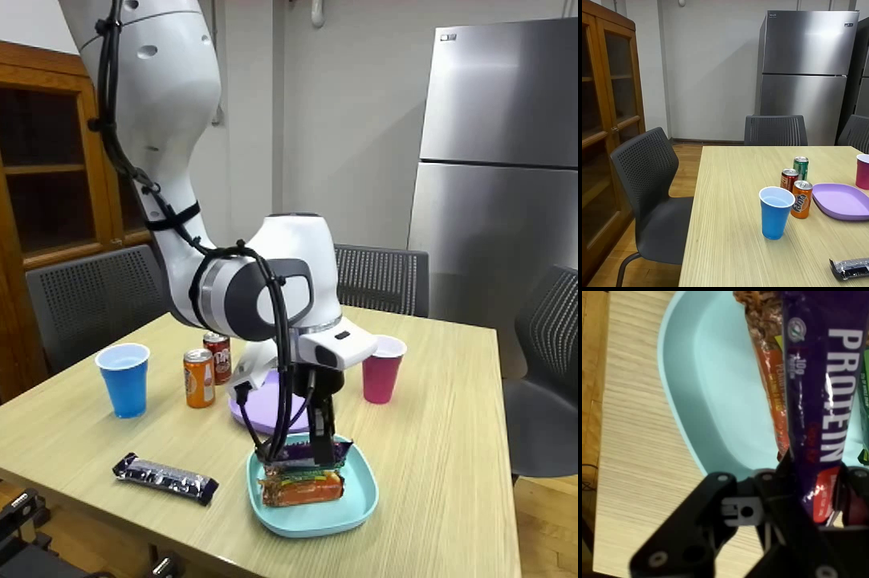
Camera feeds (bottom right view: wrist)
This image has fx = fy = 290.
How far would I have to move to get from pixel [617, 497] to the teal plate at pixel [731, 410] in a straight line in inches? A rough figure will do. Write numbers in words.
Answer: six inches
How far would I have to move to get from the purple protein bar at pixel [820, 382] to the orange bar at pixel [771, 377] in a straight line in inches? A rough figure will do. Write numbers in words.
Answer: three inches
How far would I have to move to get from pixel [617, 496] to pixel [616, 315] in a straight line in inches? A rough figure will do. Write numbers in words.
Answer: seven inches
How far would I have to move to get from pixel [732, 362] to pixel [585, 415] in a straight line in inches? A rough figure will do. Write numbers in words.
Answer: forty-two inches
